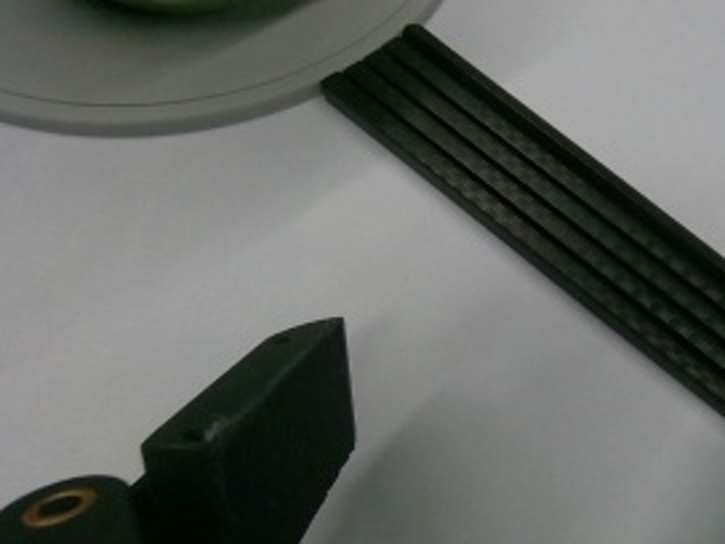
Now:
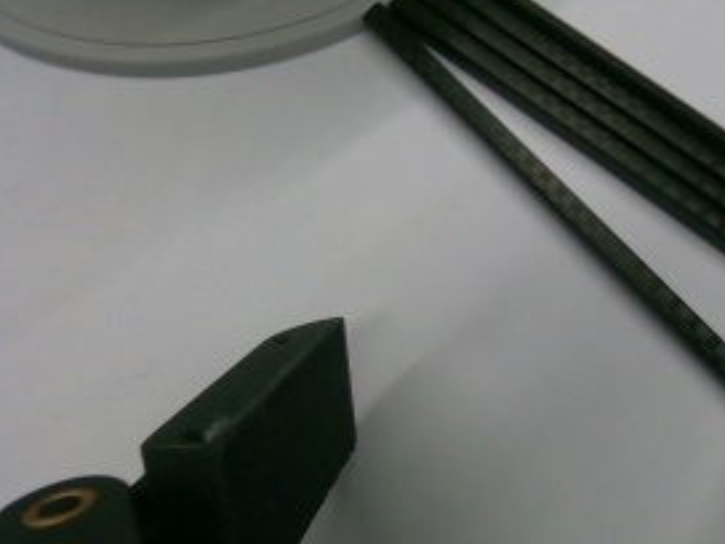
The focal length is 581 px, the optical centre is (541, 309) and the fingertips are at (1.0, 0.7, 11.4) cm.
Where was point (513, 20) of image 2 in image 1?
[461, 92]
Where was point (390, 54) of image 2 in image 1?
[349, 118]
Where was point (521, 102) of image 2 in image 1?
[468, 176]
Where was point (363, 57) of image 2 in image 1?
[322, 120]
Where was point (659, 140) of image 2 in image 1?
[599, 220]
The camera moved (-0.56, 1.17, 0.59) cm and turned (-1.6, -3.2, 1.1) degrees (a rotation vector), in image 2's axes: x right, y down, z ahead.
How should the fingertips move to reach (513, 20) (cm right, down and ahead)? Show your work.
In image 1: (461, 92)
Lens distortion: small
Without the rotation = (461, 92) rotated by (1.6, 3.2, -1.1) degrees = (489, 76)
Parallax in y = 76 - 20 = 56 px
Pixels from centre = 76 - 309 = -233 px
Depth = (focal length * move down - pixels from centre * move ahead) / parallax = (581 * 1.17 - (-233) * 0.59) / 56 = (679.77 - (-137.47)) / 56 = 817.24 / 56 = 14.6 cm
Right of the camera = (x - centre x) * depth / focal length = (513 - 541) * 14.6 / 581 = -0.7 cm
Down from the camera = (y - centre y) * depth / focal length = (20 - 309) * 14.6 / 581 = -7.3 cm
From the fingertips = (right, down, depth) - fingertips = (-0.7, -7.3, 14.6) - (1.0, 0.7, 11.4) = (-1.7, -8.0, 3.2) cm
Between the fingers? no
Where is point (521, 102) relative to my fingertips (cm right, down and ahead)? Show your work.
In image 1: (468, 176)
Lens distortion: small
Without the rotation = (468, 176) rotated by (1.6, 3.2, -1.1) degrees = (498, 161)
Parallax in y = 161 - 102 = 59 px
Pixels from centre = 161 - 309 = -148 px
Depth = (focal length * move down - pixels from centre * move ahead) / parallax = (581 * 1.17 - (-148) * 0.59) / 59 = (679.77 - (-87.32)) / 59 = 767.09 / 59 = 13.0 cm
Right of the camera = (x - centre x) * depth / focal length = (521 - 541) * 13.0 / 581 = -0.4 cm
Down from the camera = (y - centre y) * depth / focal length = (102 - 309) * 13.0 / 581 = -4.6 cm
From the fingertips = (right, down, depth) - fingertips = (-0.4, -4.6, 13.0) - (1.0, 0.7, 11.4) = (-1.4, -5.3, 1.6) cm
Between the fingers? no
